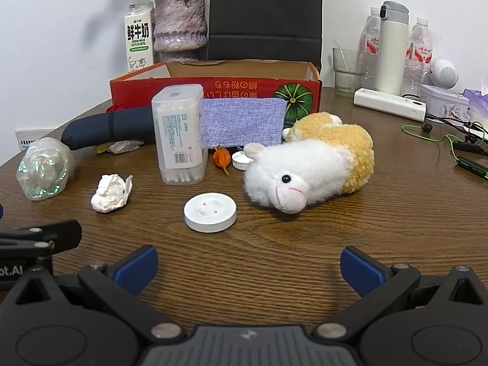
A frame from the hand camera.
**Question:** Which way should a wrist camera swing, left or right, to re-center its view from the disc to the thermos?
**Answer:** right

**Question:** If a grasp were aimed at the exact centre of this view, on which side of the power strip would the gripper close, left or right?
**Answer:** left

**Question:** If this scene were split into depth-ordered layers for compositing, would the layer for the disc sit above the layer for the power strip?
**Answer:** yes

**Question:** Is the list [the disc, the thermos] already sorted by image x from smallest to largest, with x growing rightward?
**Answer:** yes

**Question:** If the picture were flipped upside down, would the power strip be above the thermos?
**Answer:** yes

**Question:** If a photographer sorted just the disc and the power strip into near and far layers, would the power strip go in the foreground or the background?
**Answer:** the background

